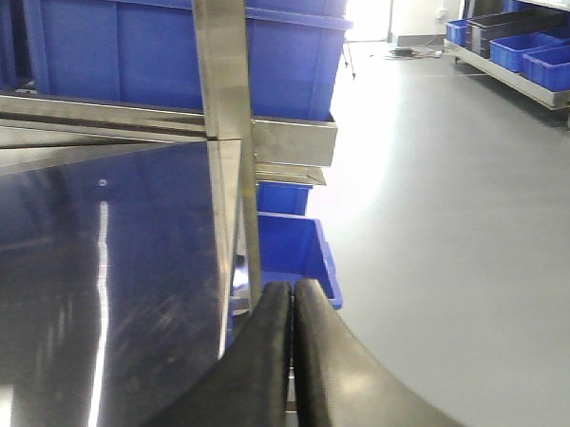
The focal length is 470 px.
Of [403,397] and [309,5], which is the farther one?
[309,5]

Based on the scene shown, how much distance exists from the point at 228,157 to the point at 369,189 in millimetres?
1711

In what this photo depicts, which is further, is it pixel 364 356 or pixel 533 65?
pixel 533 65

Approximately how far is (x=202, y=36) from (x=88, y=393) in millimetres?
455

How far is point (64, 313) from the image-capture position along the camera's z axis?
0.353 metres

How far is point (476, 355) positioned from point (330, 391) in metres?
1.427

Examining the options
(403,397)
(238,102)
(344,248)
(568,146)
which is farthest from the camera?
(568,146)

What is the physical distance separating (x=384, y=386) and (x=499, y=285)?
170.3 cm

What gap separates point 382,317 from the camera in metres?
1.481

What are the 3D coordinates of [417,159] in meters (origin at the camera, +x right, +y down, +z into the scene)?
(0.719, -0.292, 2.546)

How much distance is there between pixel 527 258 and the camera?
5.672 feet

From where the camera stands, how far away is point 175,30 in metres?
0.676

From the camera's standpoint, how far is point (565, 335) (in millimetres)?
1395

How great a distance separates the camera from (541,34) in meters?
3.343

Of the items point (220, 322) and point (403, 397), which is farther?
point (220, 322)

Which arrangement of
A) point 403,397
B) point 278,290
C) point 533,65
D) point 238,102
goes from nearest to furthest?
point 403,397 < point 278,290 < point 238,102 < point 533,65

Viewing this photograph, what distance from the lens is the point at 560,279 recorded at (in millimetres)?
1621

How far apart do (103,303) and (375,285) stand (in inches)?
53.06

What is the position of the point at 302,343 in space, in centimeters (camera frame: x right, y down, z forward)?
(0.4, 2.6, 9.6)

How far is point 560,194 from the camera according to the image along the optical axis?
2146 mm

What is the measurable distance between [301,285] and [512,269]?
176.7cm

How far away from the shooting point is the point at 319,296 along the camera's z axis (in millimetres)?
107

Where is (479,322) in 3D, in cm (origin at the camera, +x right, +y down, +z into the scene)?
(59.2, 33.2, 145.2)
